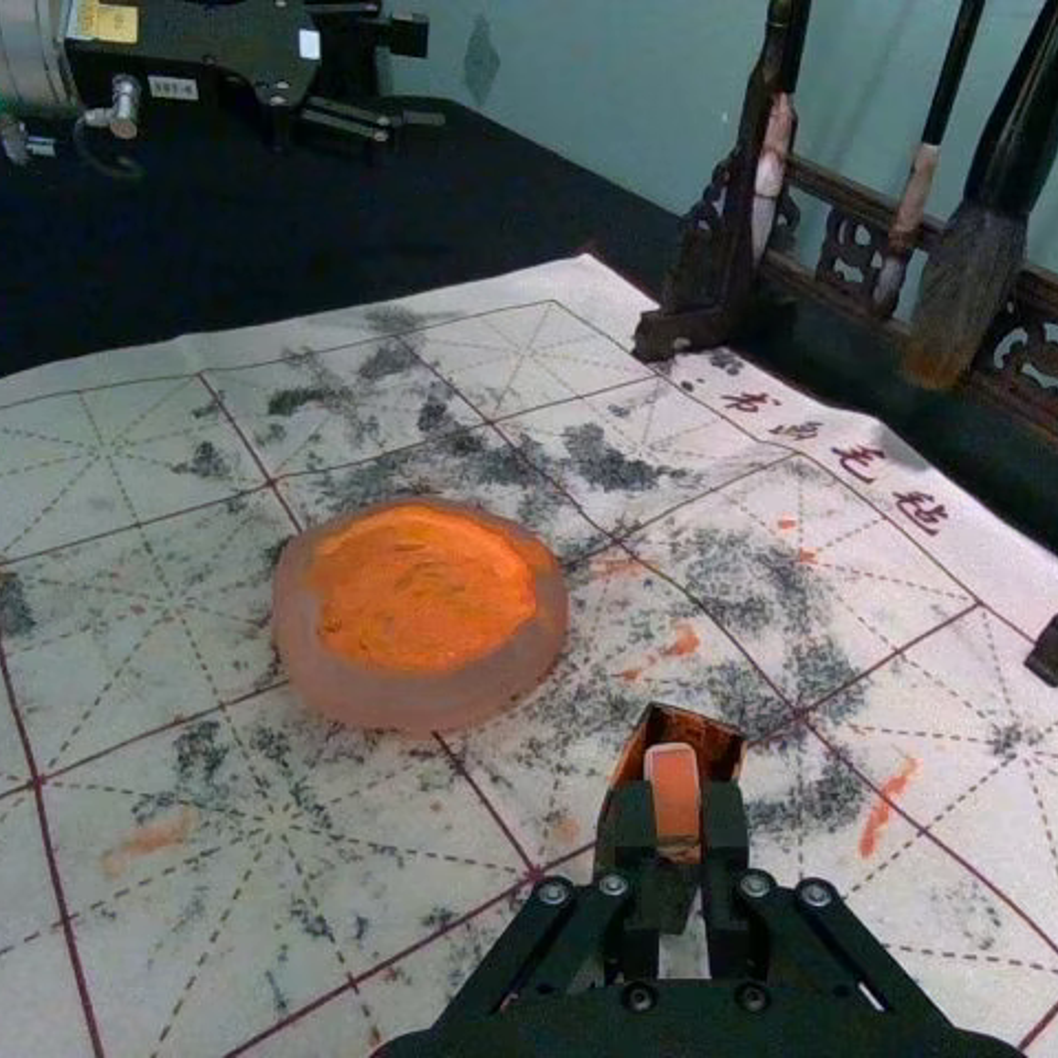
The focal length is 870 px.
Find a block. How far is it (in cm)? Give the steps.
Position in the image: (675, 799)
Endpoints: (671, 743), (671, 858)
Apparent span = 858 - 743 = 115 px
Physical span ≈ 2.0 cm
Distance from the camera = focal length × physical span / apparent span = 870 × 2.0 / 115 = 15.1 cm
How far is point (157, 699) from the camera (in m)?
0.259
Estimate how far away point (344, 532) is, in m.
0.304
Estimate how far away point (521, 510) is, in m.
0.346
